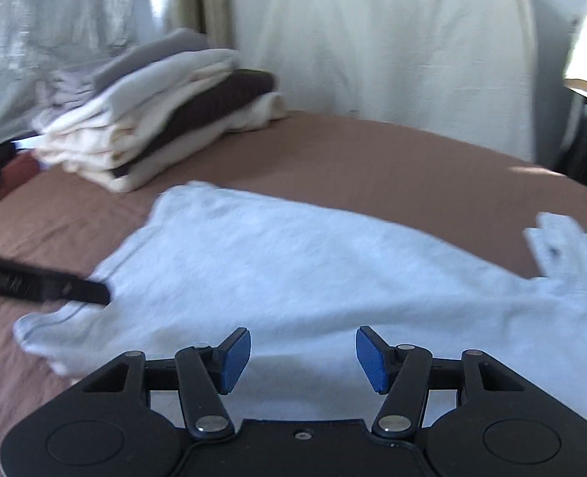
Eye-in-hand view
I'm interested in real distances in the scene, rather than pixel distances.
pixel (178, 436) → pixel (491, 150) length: 635 mm
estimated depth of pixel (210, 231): 314 mm
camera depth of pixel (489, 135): 613 mm
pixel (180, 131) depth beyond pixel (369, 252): 158 mm
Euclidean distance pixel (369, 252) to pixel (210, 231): 161 mm
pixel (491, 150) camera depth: 492 mm
